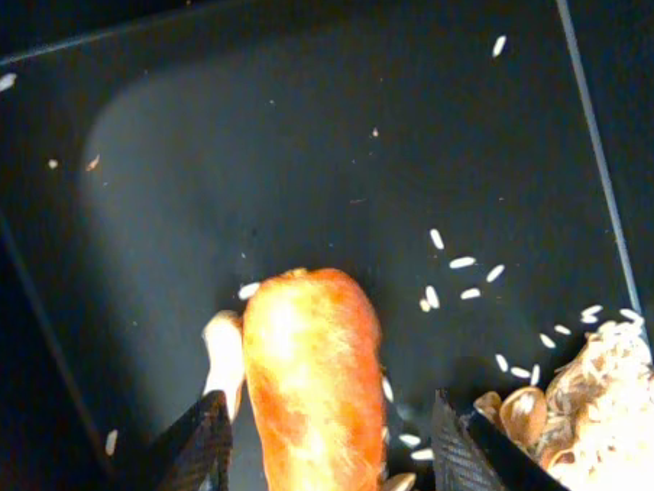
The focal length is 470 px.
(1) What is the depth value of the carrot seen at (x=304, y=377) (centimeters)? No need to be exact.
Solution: 10 centimeters
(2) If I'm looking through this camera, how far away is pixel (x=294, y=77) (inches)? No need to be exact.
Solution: 5 inches
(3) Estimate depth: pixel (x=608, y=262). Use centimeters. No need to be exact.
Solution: 15 centimeters
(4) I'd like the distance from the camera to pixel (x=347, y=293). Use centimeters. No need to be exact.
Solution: 11 centimeters
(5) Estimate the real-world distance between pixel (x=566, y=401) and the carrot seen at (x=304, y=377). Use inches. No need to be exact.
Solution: 4 inches
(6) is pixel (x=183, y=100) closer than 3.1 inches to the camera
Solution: no
